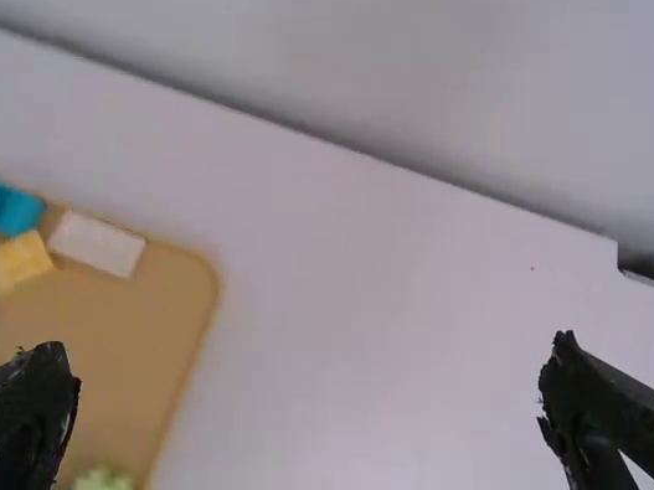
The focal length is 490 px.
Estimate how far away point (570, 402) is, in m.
0.085
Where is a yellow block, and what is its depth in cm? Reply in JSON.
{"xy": [16, 262], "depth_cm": 34.0}
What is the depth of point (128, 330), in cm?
35.2
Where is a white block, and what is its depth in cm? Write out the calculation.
Pixel: (96, 243)
Endpoints: (54, 229), (138, 260)
Size in the image = √((138 - 54)² + (260 - 229)²) = 90 px
Actual size ≈ 6.6 cm
Distance = focal length × actual size / size in the image = 490 × 6.6 / 90 = 35.9 cm
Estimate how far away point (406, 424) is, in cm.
35.7
